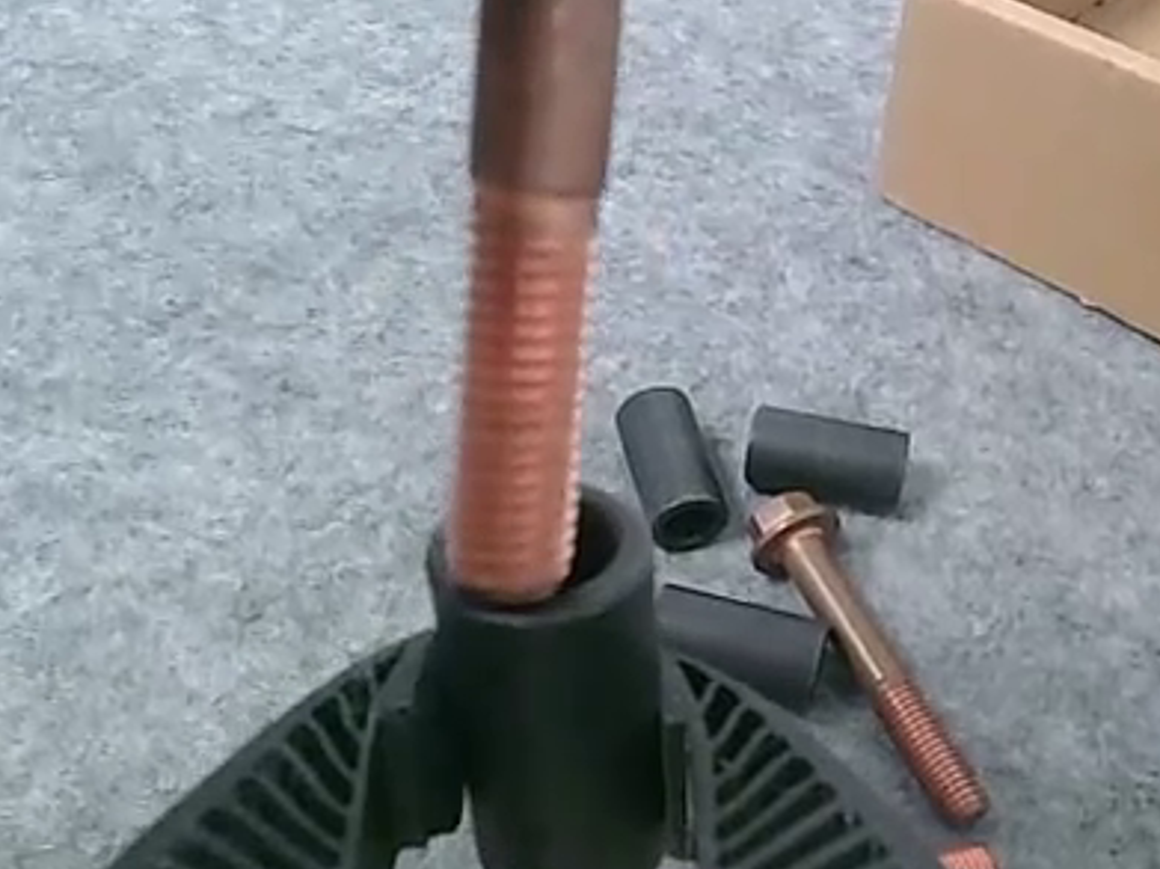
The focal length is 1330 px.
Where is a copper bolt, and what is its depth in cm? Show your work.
Pixel: (793, 532)
Opposite edges: (773, 499), (951, 824)
Apparent size = sqrt((951 - 773)**2 + (824 - 499)**2) = 371 px
Real size ~ 7.3 cm
Distance from the camera = focal length * real size / apparent size = 1330 * 7.3 / 371 = 26.2 cm
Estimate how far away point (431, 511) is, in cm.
29.9
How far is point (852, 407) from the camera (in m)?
0.318
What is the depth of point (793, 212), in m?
0.366
